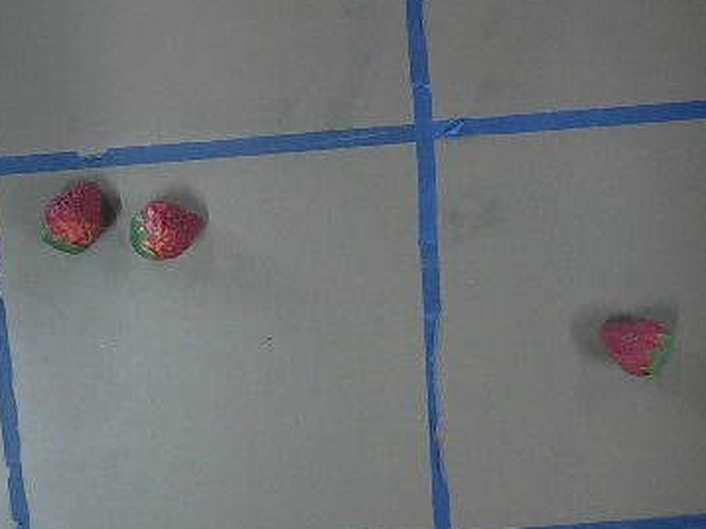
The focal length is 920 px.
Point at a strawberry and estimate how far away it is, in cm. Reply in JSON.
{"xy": [639, 342], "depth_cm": 48.9}
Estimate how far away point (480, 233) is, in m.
0.507
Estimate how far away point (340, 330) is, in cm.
51.4
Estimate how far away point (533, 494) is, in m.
0.528
